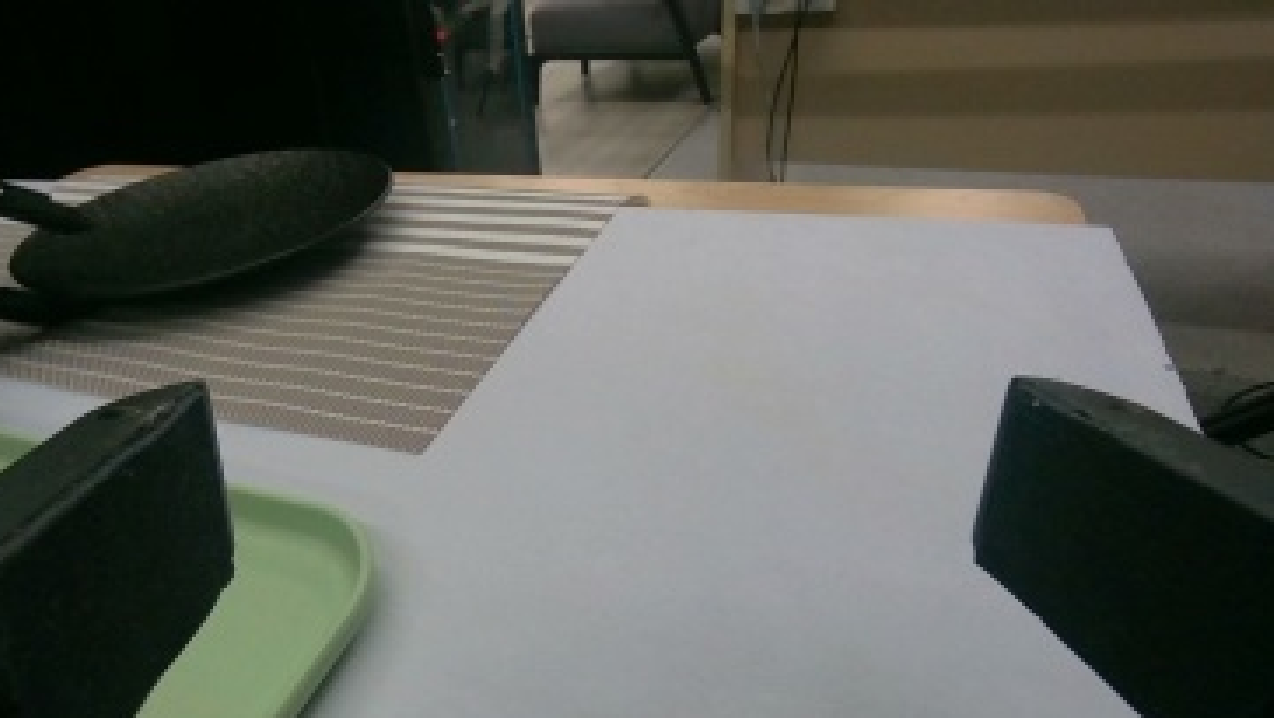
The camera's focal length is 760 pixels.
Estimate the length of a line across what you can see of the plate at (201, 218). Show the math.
Actual size ≈ 20.3 cm
Opposite edges: (13, 271), (390, 177)
Size in pixels = √((390 − 13)² + (271 − 177)²) = 389 px
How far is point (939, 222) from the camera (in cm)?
37.3
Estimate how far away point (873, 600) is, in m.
0.194
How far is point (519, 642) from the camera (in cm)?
19.7
